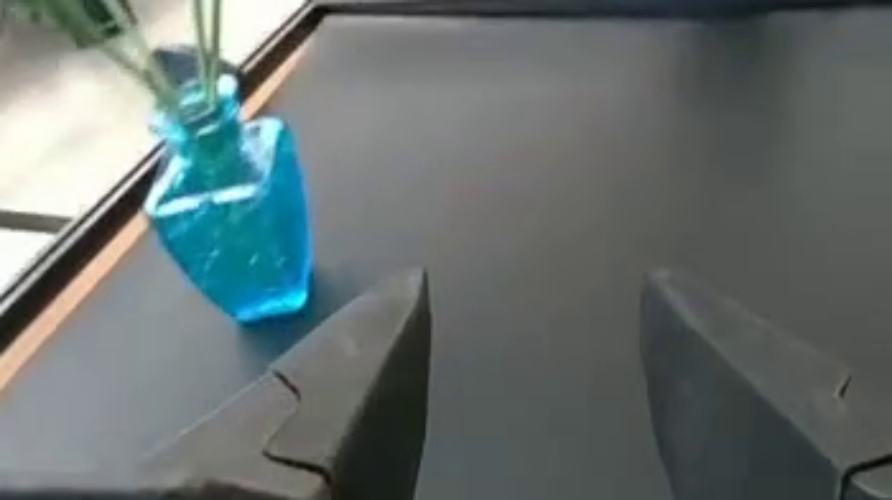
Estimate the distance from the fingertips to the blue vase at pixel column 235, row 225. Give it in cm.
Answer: about 32.5 centimetres
